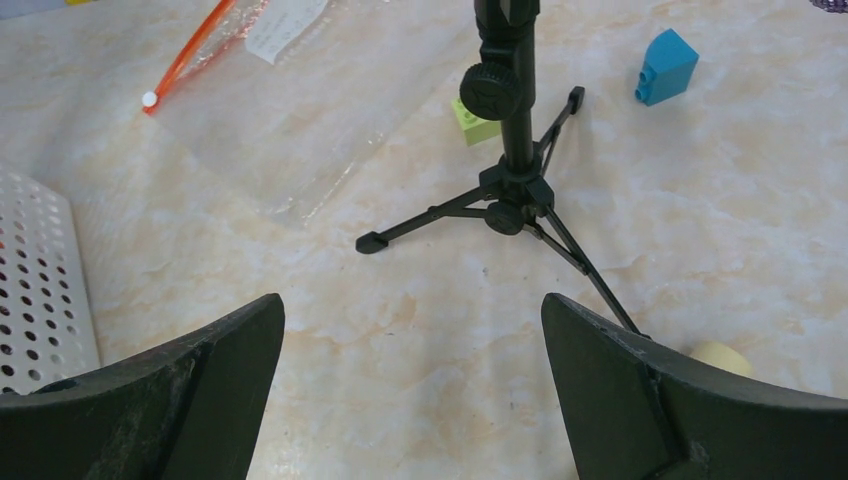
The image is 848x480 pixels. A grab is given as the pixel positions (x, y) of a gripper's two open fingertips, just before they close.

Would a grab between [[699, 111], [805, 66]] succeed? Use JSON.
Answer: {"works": false, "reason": "misses"}

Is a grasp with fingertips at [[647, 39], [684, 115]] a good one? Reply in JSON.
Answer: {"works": true}

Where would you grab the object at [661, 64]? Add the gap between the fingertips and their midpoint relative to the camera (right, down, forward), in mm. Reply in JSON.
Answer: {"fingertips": [[623, 75], [706, 85]], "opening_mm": 54, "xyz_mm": [169, -115, 303]}

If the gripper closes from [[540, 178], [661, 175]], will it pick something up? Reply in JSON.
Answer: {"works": false, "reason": "finger_hits_object"}

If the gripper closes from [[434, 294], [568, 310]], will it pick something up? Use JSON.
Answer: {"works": false, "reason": "misses"}

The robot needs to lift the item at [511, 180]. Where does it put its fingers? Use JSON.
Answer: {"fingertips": [[463, 139], [577, 140]]}

